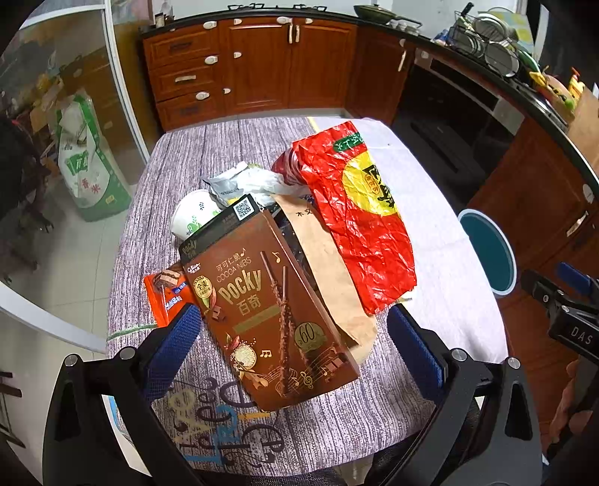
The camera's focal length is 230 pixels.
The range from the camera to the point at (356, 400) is 203 mm.
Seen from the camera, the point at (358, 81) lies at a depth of 1145 mm.
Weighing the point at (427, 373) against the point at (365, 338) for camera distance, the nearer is the point at (427, 373).
